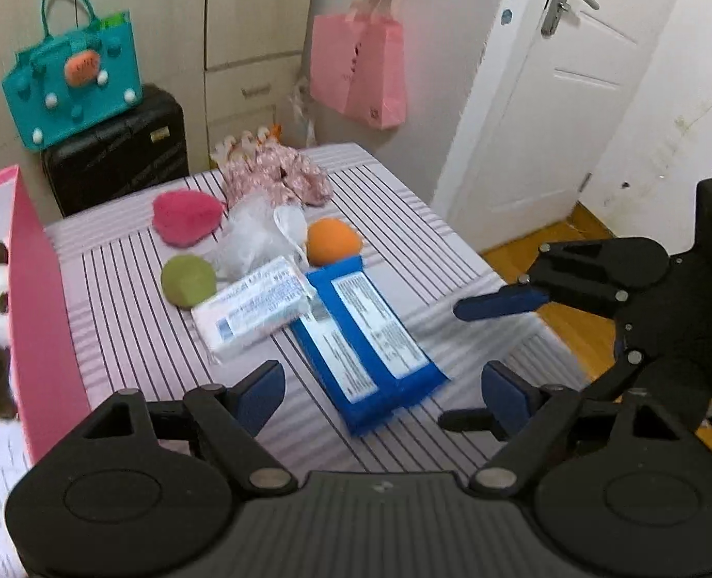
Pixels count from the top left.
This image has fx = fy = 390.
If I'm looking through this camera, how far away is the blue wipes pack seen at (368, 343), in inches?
10.7 in
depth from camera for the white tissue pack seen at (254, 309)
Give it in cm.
25.5 cm
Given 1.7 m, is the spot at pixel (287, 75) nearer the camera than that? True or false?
True
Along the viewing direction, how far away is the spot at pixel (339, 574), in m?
0.038 m
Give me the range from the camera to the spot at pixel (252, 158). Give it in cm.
35.1 cm
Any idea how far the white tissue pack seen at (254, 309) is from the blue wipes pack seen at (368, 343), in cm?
8.3 cm
